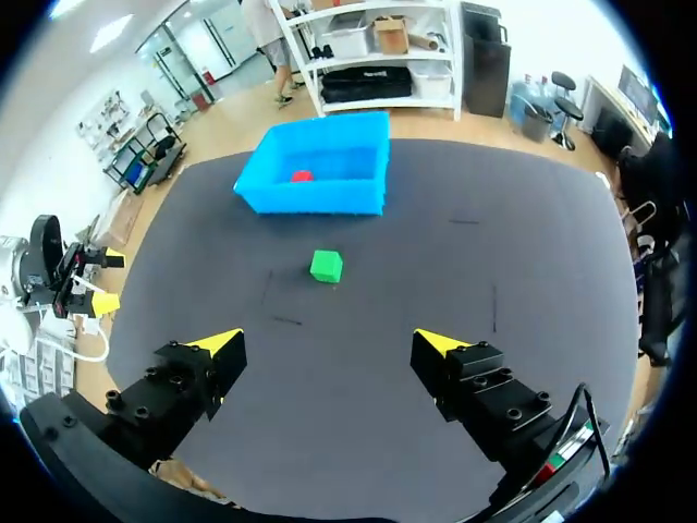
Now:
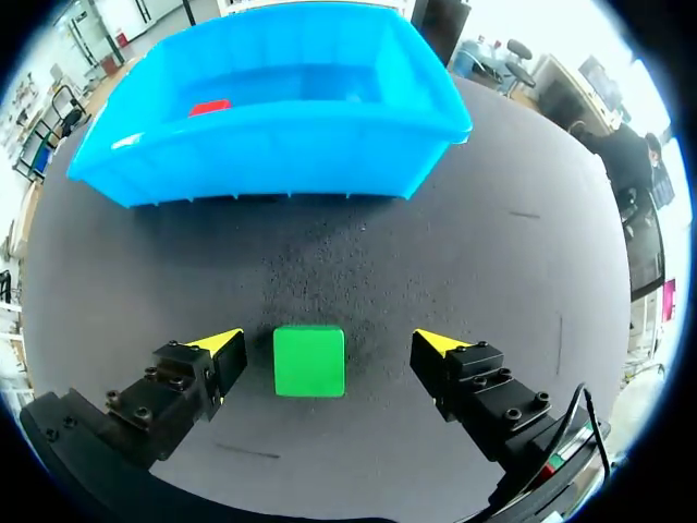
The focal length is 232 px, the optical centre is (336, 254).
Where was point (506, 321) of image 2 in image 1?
[432, 275]
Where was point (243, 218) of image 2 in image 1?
[315, 222]
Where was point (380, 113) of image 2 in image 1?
[350, 184]
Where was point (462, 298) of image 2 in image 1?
[402, 258]
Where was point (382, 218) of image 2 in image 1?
[370, 224]
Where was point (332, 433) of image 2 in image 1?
[331, 310]
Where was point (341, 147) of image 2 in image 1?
[345, 195]
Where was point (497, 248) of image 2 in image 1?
[430, 238]
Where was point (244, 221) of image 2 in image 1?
[315, 223]
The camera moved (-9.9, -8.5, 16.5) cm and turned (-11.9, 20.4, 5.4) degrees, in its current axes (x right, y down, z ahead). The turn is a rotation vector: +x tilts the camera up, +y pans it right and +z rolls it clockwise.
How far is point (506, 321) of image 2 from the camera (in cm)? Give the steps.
Match in image 1: (432, 275)
Lens distortion: too large to triangulate
Estimated depth: about 12.0 cm
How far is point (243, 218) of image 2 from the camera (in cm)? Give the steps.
Match in image 1: (315, 222)
Lens distortion: small
Corrected for the turn = (315, 222) rotated by (11.9, -20.4, -5.4) degrees = (215, 171)
Shift in y = 171 - 218 = -47 px
Pixels from centre = 171 - 254 = -83 px
Depth = (focal length * move down - pixels from centre * move ahead) / shift = (232 * (-8.5) - (-83) * 16.5) / (-47) = (-1972 - (-1369.5)) / (-47) = -602.5 / (-47) = 12.8 cm
